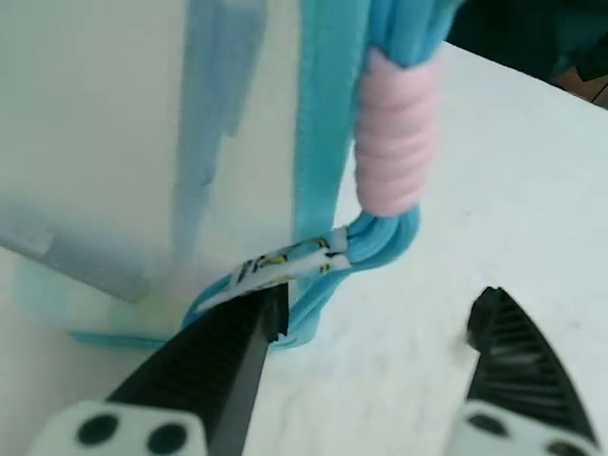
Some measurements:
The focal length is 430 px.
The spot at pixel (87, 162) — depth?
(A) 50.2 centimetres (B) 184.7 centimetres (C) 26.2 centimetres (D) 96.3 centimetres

(C)

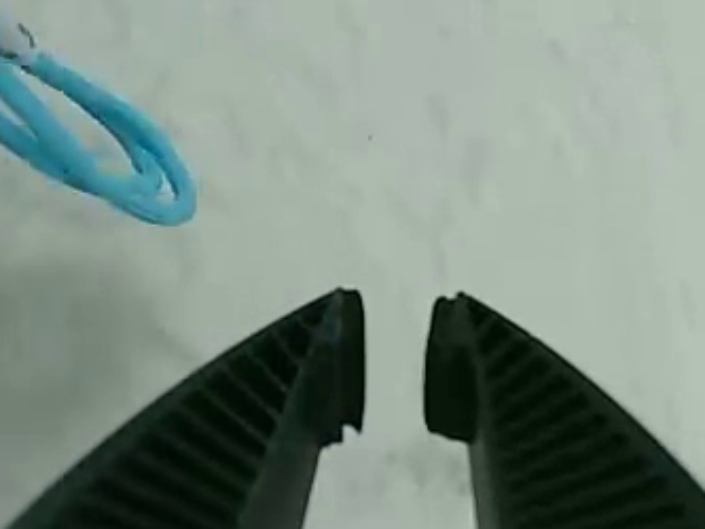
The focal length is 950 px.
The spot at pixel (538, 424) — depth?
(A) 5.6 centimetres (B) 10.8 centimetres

(B)

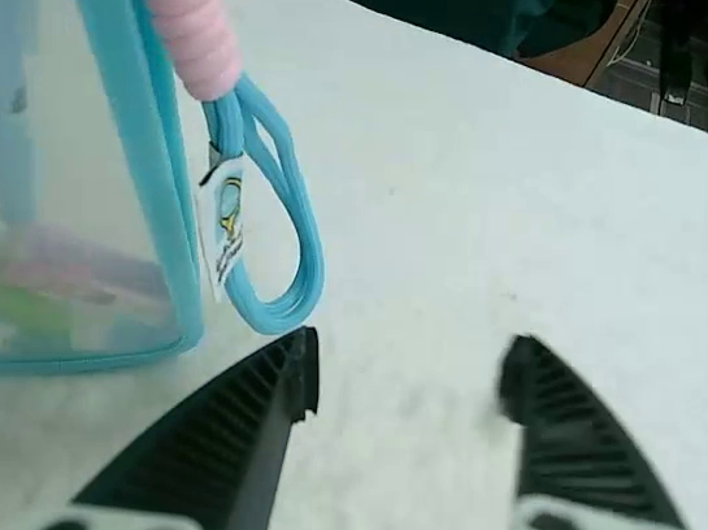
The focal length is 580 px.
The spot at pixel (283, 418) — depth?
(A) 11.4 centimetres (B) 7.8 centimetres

(A)

